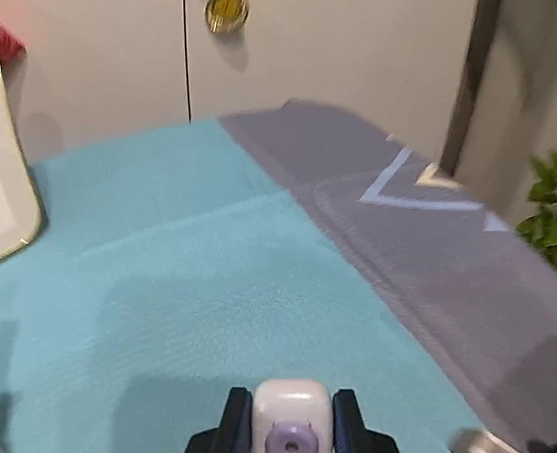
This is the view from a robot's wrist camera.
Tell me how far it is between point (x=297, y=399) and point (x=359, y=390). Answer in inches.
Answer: 3.3 inches.
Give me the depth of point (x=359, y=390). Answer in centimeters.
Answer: 17.3 centimeters.
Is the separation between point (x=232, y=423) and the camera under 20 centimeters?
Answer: Yes.
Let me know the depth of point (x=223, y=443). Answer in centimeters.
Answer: 8.6 centimeters.
